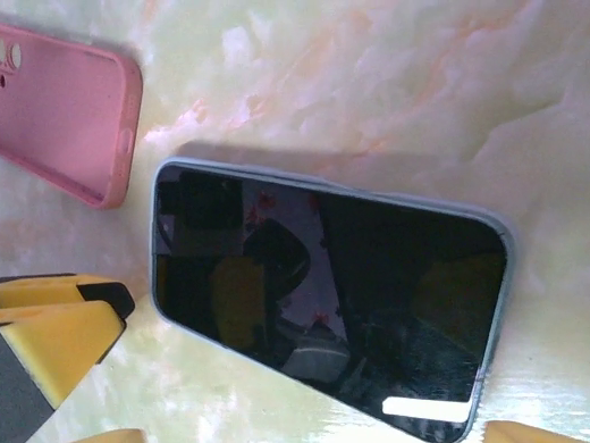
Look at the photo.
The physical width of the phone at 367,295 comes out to 0.075 m.
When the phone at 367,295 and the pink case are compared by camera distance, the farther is the pink case.
